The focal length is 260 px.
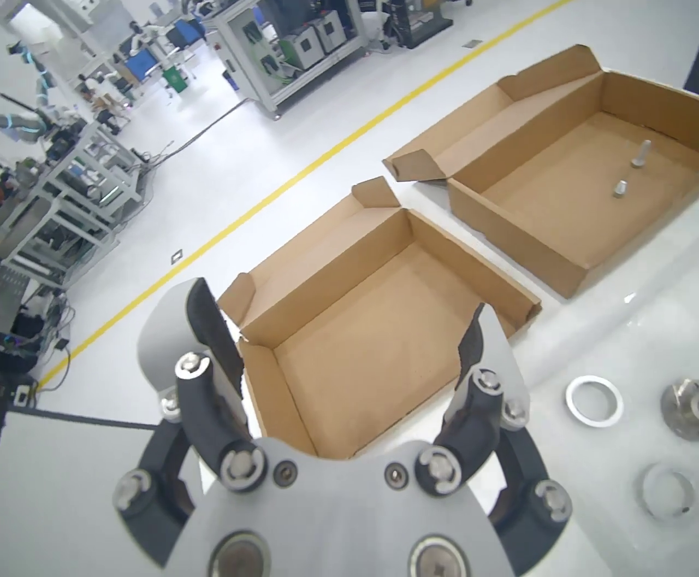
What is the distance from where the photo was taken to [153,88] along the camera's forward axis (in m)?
5.188

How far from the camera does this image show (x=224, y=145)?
3.012 meters

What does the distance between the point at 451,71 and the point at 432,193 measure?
2250 millimetres

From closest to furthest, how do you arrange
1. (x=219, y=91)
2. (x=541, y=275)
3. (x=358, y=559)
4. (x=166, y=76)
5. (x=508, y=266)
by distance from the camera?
(x=358, y=559) < (x=541, y=275) < (x=508, y=266) < (x=219, y=91) < (x=166, y=76)

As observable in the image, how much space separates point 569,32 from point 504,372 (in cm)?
296.8

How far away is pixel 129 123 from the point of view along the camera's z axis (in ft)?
16.415

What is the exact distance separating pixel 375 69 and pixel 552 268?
3079 millimetres

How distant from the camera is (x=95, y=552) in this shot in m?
0.387

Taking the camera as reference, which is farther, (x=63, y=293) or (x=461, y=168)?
(x=63, y=293)

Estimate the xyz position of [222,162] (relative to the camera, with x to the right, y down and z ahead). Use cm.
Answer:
(-130.0, -142.9, 281.8)

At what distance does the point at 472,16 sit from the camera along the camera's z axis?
230.7 cm

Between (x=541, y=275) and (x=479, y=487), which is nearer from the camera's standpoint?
(x=479, y=487)

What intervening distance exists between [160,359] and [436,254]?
0.372m

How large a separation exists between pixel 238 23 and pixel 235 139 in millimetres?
1069

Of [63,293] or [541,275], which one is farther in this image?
[63,293]

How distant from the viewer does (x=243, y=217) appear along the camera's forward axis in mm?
2080

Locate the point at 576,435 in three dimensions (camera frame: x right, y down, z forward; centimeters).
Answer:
(23.2, 14.0, 23.8)

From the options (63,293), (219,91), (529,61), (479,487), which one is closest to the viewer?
(479,487)

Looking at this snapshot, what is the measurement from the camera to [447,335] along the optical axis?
332 mm

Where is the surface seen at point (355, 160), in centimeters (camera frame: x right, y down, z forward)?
(10.8, -93.0, 184.0)

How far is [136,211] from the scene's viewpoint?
3142 mm

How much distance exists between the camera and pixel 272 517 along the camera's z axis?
5.2 cm

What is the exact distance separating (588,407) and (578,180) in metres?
0.316
